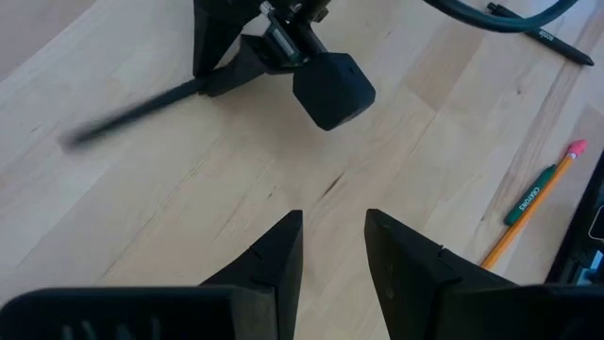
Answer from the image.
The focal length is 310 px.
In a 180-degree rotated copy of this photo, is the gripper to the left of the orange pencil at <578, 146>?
no
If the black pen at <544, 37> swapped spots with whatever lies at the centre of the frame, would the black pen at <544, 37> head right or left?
left
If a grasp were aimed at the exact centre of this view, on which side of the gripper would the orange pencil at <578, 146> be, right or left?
right
